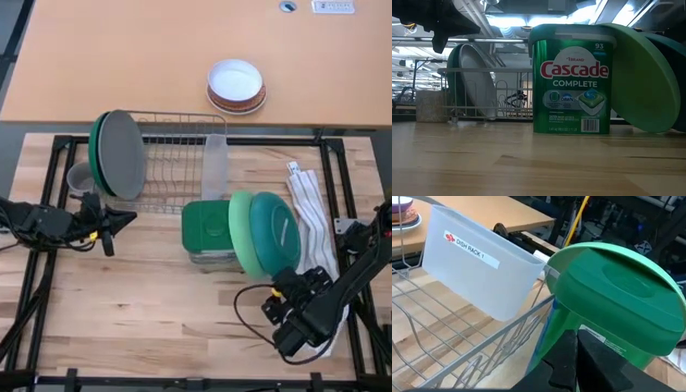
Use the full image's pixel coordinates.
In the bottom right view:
Operator: Judging by the image, how wide do you think the translucent side caddy at 481,263 is? Measure in cm. Digits only.
Robot: 11.7
Operator: Roughly how long would you say the translucent side caddy at 481,263 is? Measure in cm. Digits only.
Robot: 18.8
Operator: Along the viewing direction, how far away is the translucent side caddy at 481,263? Measure in cm. Digits only.
Robot: 35.2
